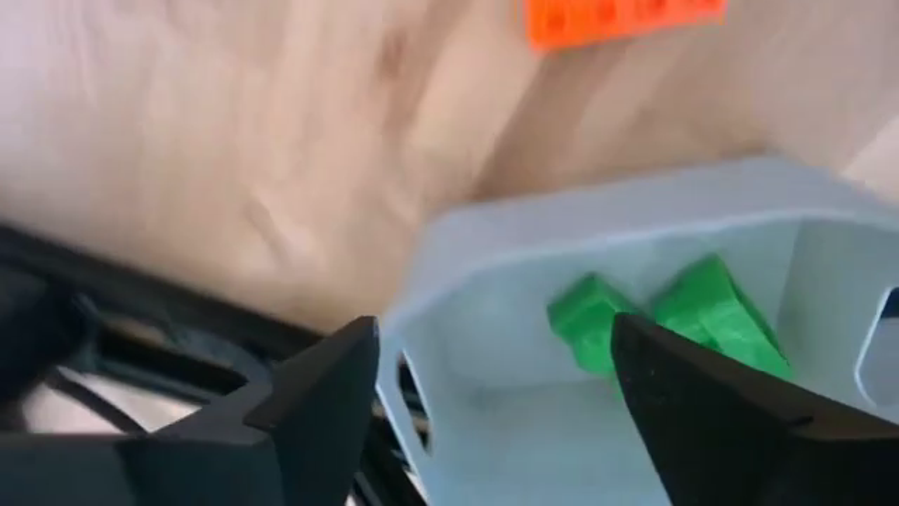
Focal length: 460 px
Which side of the image centre has room free of the green block located at (585,308), left or right?
Left.
After flipping this image so left swaps with right, is the green block located at (585,308) on the right or left?
Left.
If the image were displayed upside down on a monitor, which of the orange block located at (569,23) or the green block located at (585,308) would a viewer see further down the screen?
The orange block.
